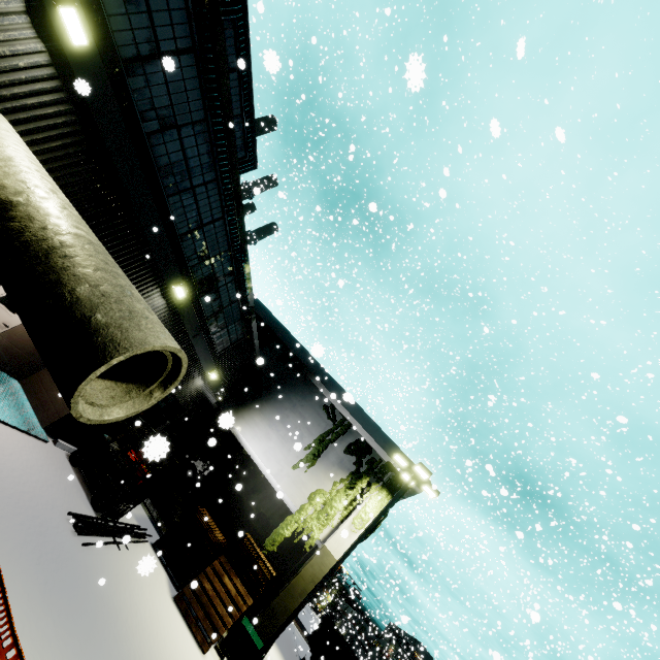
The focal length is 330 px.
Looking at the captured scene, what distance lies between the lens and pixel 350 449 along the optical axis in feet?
58.7

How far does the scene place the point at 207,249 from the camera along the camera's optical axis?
32.8ft

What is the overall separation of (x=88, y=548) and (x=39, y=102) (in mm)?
9733

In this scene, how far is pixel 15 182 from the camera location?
12.6 ft

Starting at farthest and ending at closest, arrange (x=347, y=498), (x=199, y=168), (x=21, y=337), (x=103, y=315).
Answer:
(x=347, y=498) → (x=21, y=337) → (x=199, y=168) → (x=103, y=315)

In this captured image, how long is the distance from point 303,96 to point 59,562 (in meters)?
10.1

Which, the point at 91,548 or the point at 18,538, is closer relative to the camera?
the point at 18,538

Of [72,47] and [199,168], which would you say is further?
[199,168]

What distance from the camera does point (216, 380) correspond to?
51.4 feet

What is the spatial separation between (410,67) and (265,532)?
21.8m

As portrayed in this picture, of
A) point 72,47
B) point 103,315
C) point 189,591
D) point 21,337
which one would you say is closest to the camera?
point 103,315

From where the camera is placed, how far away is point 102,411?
327 cm

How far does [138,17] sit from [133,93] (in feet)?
3.74

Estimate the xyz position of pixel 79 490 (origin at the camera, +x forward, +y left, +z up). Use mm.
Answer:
(9984, 7566, -4852)

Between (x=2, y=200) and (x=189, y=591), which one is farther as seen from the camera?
(x=189, y=591)

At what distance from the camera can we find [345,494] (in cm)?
1661

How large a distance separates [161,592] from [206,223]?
38.4 feet

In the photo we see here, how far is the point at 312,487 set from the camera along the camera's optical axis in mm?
16719

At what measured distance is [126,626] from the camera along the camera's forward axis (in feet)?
25.1

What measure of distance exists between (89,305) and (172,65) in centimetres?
356

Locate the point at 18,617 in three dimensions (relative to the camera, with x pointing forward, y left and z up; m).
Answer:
(5.16, 4.87, -4.49)

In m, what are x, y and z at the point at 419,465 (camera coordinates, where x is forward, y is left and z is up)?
(14.45, -3.91, -5.94)

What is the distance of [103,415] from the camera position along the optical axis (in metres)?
3.26
